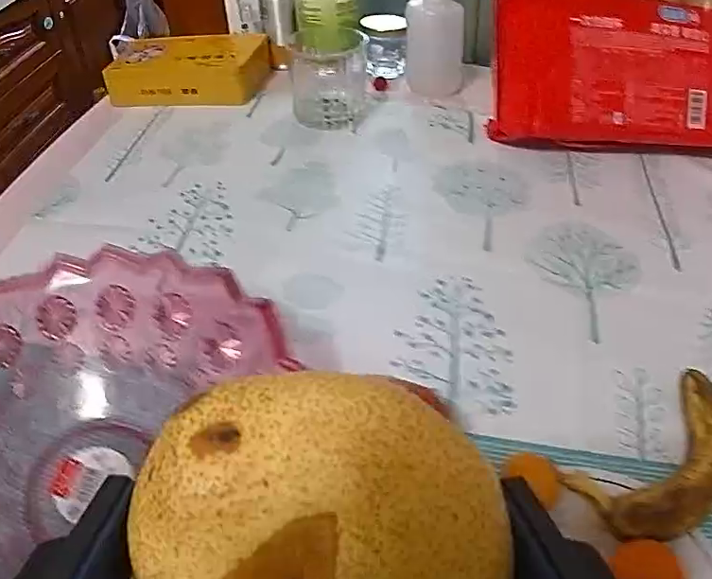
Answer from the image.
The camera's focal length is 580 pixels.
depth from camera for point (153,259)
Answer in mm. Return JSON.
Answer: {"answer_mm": 346}
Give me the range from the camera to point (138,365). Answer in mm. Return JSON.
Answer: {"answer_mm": 347}
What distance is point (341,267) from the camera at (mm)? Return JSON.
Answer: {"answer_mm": 435}
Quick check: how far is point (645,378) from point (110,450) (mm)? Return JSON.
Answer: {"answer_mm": 355}
